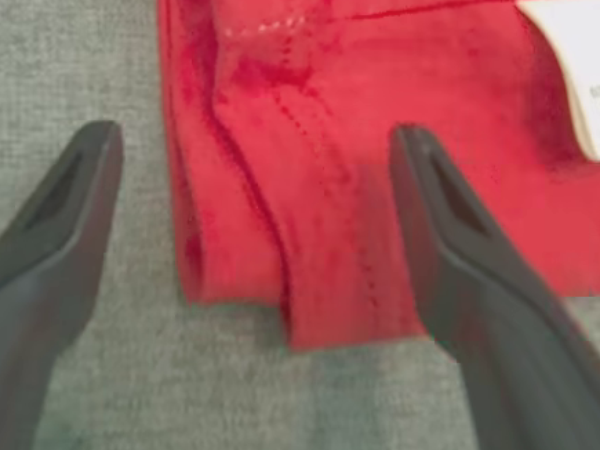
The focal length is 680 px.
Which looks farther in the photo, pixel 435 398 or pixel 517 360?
pixel 435 398

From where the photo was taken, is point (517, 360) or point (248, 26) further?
point (248, 26)

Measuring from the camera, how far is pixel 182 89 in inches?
4.44

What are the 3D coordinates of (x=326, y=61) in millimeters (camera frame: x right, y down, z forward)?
(5, -29, 117)

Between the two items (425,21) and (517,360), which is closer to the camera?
(517,360)

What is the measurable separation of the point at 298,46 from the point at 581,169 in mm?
59

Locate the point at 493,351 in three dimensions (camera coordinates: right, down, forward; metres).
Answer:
(0.020, 0.013, 0.078)

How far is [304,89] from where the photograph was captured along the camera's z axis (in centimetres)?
11.7

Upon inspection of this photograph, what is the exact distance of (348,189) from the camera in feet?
0.380

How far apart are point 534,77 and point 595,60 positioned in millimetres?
11

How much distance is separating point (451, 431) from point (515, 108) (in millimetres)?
58

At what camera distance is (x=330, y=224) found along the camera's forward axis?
0.372 ft

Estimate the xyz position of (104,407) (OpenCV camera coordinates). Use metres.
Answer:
(-0.030, 0.027, 0.105)

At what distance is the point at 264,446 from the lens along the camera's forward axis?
4.44 inches

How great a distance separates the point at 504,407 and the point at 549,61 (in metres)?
0.072

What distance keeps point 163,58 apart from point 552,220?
0.251 ft

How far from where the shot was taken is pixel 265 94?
115mm

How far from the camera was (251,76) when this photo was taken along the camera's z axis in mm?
113

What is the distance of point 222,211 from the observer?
108 mm

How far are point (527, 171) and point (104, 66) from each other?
0.079m

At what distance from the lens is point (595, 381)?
0.235 feet
